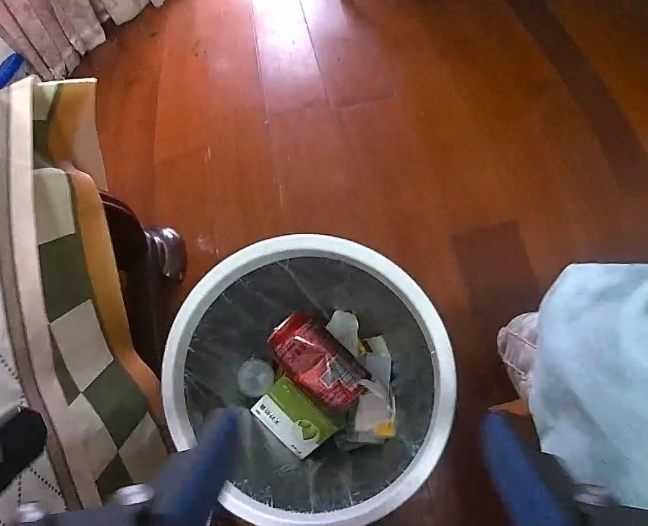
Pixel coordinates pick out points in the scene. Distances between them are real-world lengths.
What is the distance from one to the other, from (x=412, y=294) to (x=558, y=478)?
0.229 m

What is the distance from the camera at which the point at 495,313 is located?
1.765ft

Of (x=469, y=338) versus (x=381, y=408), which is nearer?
(x=381, y=408)

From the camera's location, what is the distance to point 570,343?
4.98 inches

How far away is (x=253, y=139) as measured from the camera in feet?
2.285

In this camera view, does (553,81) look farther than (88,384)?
Yes

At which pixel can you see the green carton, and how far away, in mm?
(295, 420), 406 mm

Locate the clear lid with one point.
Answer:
(255, 375)

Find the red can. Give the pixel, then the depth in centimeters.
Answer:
[317,359], 38.7 centimeters

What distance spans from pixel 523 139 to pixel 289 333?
526mm

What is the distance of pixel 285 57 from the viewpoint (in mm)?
749

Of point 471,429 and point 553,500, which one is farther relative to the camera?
point 471,429

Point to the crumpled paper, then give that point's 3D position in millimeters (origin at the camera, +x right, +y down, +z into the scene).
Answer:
[375,388], at (52, 129, 389)

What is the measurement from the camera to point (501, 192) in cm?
58.8

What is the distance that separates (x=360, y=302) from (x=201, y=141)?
1.652 feet

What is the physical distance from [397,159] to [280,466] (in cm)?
49.5

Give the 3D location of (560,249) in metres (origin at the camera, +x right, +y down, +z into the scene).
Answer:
(0.371, -0.029, 0.544)

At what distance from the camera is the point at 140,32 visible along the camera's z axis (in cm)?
89.5

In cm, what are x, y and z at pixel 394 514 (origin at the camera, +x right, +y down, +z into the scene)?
(9.5, 36.0, 47.8)

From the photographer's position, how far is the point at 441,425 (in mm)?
261

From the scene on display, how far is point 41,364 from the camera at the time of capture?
0.892 ft
